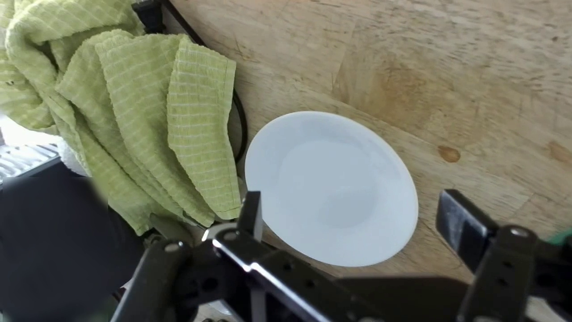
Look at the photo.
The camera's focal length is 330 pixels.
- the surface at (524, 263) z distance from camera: 0.092m
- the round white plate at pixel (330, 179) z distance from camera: 0.316m
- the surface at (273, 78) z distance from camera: 0.304m
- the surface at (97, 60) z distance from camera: 0.303m
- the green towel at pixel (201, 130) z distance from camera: 0.329m
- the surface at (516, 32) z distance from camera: 0.205m
